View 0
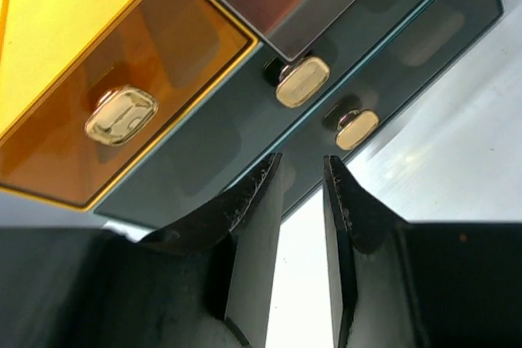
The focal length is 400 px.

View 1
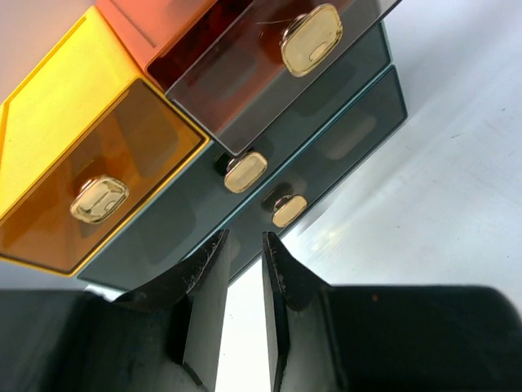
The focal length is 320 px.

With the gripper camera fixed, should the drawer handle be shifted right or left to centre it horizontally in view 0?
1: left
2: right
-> 2: right
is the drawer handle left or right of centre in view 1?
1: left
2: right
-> 1: left
